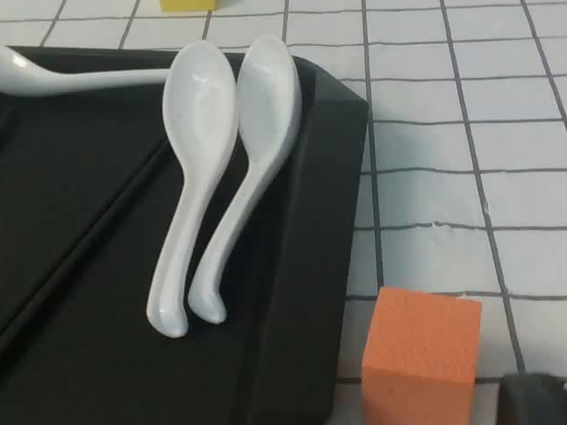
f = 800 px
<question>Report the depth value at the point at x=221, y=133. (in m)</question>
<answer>I'd estimate 0.366 m.</answer>
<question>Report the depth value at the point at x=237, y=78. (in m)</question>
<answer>I'd estimate 0.396 m.</answer>
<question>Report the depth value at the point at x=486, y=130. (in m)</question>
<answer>I'd estimate 0.401 m.</answer>
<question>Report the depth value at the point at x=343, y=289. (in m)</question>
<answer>I'd estimate 0.292 m.</answer>
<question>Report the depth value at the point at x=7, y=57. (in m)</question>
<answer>I'd estimate 0.433 m.</answer>
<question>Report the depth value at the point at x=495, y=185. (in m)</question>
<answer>I'd estimate 0.367 m.</answer>
